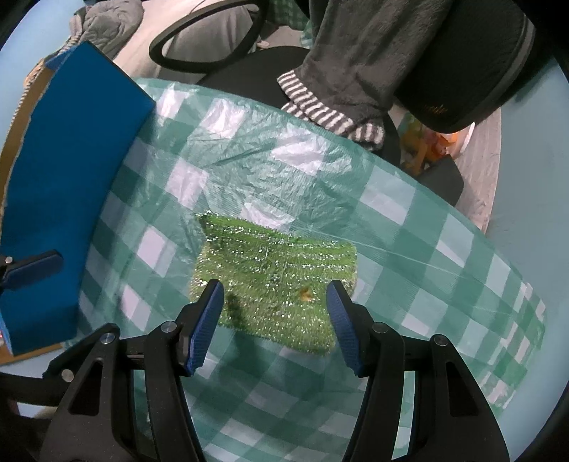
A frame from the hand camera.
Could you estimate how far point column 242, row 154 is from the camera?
Approximately 15.3 cm.

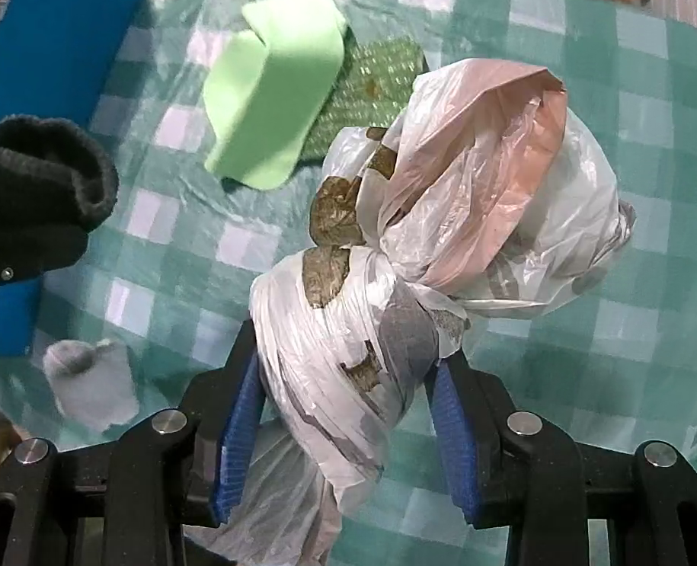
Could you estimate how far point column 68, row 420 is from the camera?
Approximately 27.9 cm.

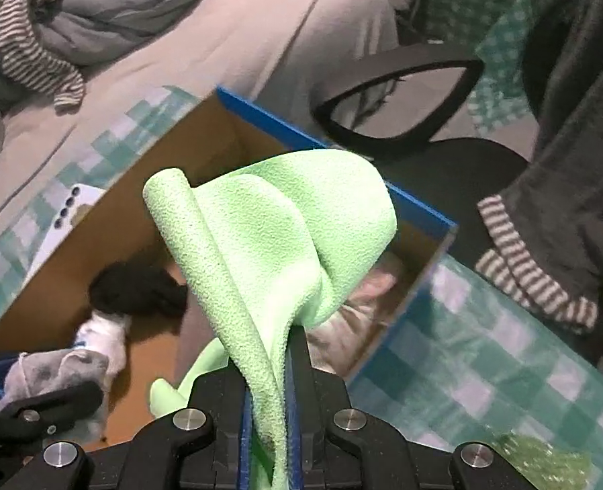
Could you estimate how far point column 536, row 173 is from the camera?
Approximately 56.3 cm.

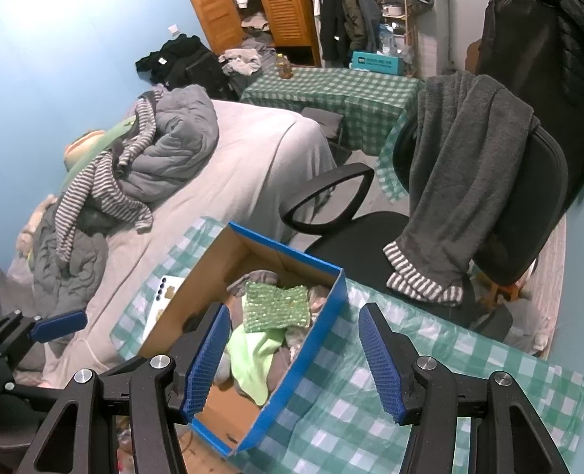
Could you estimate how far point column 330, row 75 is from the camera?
Approximately 162.5 cm.

